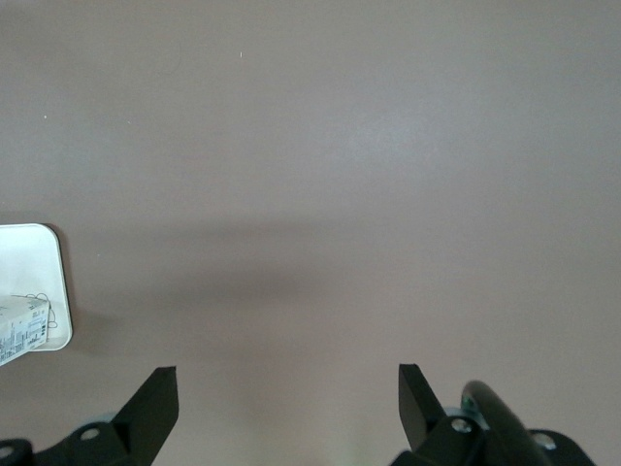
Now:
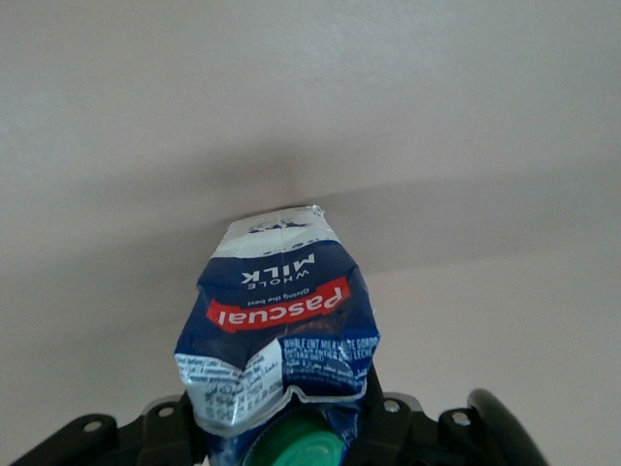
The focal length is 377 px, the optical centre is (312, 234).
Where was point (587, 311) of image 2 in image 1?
[489, 343]
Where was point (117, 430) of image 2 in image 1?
on the gripper
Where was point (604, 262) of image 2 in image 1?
[499, 315]
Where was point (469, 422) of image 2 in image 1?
on the gripper
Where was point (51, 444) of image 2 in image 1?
on the gripper
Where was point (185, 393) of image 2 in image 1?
on the gripper
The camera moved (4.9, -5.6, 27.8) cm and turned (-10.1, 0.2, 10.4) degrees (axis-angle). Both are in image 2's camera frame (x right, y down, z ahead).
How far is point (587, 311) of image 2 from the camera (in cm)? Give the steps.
Match in image 1: (489, 343)
Lens distortion: small
Corrected for the turn = (489, 343) rotated by (10.1, -0.2, -10.4) degrees = (493, 242)
Shift in x = 493 - 587 = -94 px
Pixels from centre = 493 - 312 = 181 px
Depth = (focal length × move right - pixels from centre × move ahead) / shift = (377 × 4.9 - 181 × 27.8) / (-94) = (1847.3 - 5031.8) / (-94) = -3184.5 / (-94) = 33.9 cm
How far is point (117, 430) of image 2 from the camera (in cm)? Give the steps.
Match in image 1: it moves with the camera, so can't triangulate
Estimated depth ≈ 11.0 cm
